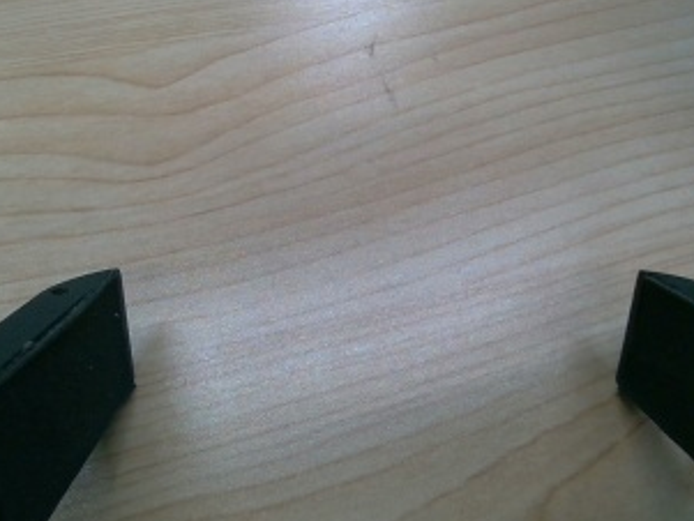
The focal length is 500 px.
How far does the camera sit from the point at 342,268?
10.7 centimetres

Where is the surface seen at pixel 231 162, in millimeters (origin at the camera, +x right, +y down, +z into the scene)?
(-27, -23, 118)

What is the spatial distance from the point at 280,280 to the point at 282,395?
2.4 cm

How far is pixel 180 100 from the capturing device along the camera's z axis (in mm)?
126

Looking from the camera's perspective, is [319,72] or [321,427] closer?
[321,427]

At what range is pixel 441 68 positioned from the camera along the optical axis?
13.3 cm

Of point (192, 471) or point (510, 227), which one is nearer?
point (192, 471)

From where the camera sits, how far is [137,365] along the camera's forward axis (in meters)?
0.097

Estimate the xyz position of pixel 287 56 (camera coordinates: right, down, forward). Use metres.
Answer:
(-0.016, -0.055, 0.133)

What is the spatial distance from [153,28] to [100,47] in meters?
0.015

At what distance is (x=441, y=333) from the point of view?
101 mm

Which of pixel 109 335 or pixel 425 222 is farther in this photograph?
pixel 425 222

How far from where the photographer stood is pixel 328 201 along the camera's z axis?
0.114 metres

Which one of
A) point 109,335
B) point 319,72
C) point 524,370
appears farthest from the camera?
point 319,72

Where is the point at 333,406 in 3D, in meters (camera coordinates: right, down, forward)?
(-0.003, 0.028, 0.095)

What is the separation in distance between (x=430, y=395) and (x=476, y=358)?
0.47 inches

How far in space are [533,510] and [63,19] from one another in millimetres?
167

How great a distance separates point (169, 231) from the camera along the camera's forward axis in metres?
0.109

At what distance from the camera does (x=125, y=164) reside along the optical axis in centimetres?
11.7

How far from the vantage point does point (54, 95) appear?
126 millimetres

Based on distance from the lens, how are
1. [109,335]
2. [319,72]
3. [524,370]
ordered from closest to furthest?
[109,335] → [524,370] → [319,72]

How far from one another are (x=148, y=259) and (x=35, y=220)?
0.029 metres
